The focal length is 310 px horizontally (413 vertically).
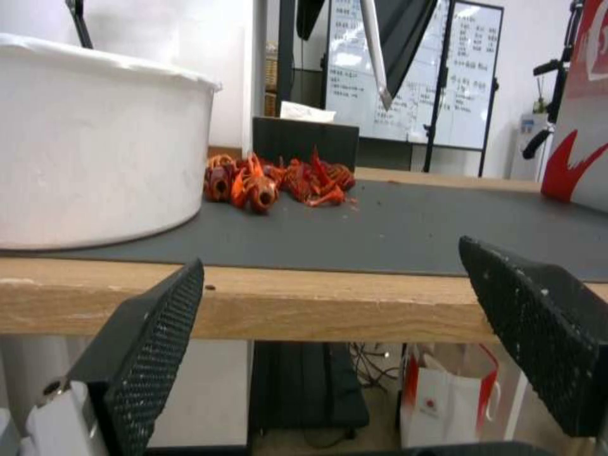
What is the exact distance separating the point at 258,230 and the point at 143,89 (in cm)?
11.4

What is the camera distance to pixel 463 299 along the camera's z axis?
0.596 ft

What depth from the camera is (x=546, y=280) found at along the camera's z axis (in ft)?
0.27

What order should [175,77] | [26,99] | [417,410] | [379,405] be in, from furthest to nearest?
[379,405], [417,410], [175,77], [26,99]

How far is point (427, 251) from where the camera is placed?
248 millimetres

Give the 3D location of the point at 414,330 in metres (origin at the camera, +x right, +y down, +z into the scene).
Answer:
(0.065, 0.044, 0.179)

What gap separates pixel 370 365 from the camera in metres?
1.47

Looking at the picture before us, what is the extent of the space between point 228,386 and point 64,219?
0.86 metres

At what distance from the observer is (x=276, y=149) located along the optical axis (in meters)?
0.65

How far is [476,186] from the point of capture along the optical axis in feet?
2.14

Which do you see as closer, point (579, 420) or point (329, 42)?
point (579, 420)

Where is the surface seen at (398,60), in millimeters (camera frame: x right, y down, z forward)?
(343, -461, 1105)

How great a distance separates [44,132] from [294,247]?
156 mm

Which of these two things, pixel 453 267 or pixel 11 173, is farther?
pixel 453 267

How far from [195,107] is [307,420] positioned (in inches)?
41.10

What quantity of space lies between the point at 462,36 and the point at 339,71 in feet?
3.49

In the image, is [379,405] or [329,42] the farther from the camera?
[329,42]

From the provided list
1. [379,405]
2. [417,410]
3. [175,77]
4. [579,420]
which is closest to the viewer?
[579,420]

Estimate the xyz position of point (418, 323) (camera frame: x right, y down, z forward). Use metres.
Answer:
(0.066, 0.041, 0.177)

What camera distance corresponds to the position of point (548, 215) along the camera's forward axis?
16.76 inches

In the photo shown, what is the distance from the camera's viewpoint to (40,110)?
6.16 inches

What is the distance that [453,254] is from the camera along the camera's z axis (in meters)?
0.25

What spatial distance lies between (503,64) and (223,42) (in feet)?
9.61
